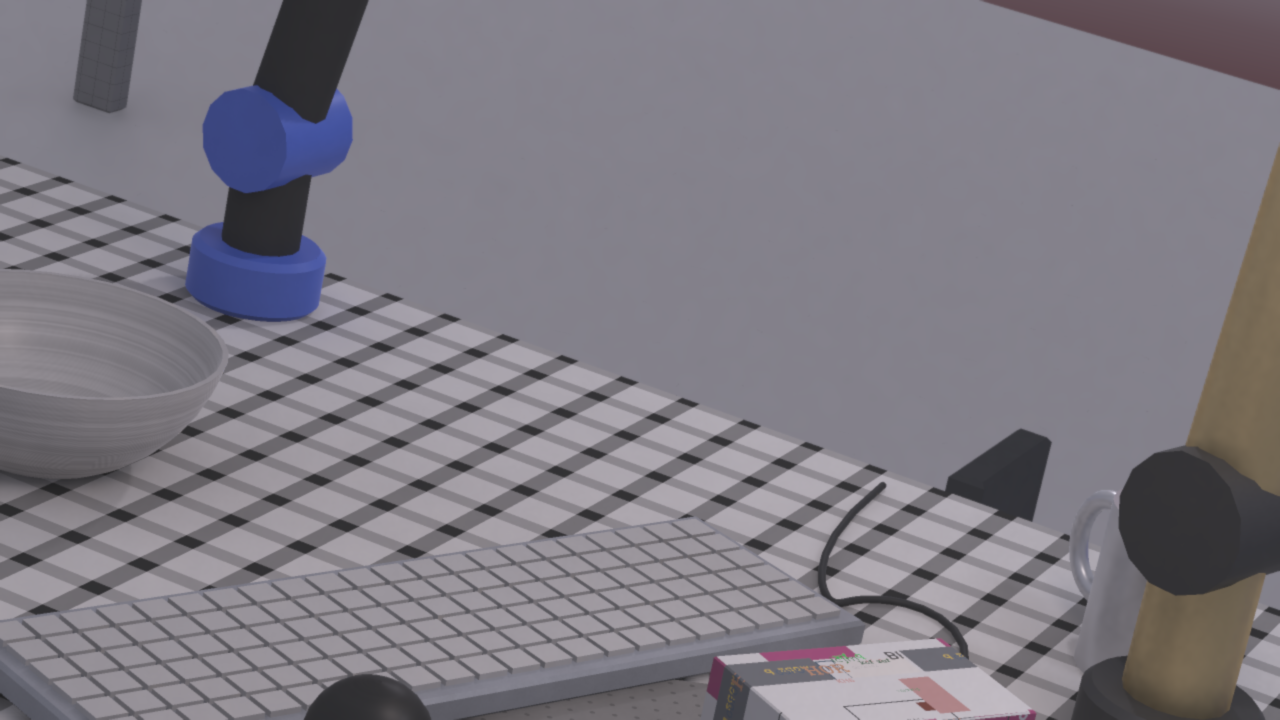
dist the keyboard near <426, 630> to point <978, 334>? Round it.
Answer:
I get 3.0 m.
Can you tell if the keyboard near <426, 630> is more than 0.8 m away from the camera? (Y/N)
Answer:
Y
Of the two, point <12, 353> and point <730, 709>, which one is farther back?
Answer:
It's point <12, 353>.
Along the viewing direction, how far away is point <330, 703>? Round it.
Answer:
1.5 m.
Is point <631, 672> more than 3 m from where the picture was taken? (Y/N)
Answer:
N
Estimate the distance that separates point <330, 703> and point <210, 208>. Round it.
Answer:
I get 3.0 m.
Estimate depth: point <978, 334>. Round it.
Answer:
Its depth is about 4.6 m.
